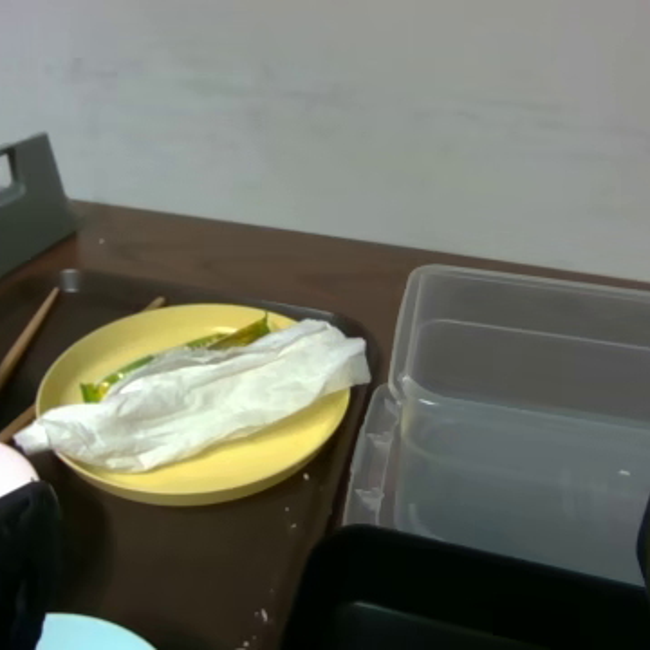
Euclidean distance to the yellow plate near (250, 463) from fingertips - 24.1 cm.
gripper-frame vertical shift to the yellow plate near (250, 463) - 13.5 cm down.
